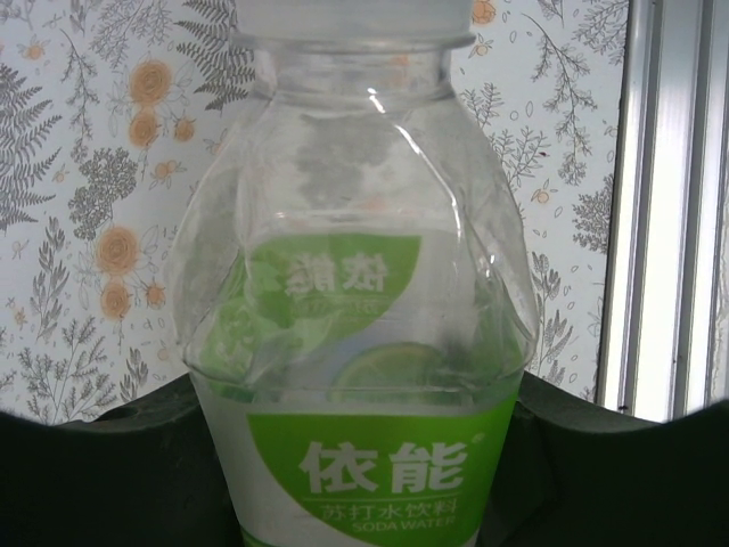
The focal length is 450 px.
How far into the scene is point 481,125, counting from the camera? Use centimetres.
32.0 centimeters
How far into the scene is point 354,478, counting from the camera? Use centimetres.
6.8 centimeters
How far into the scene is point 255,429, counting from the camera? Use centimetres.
7.2 centimeters
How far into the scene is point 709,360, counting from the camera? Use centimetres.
28.1 centimeters
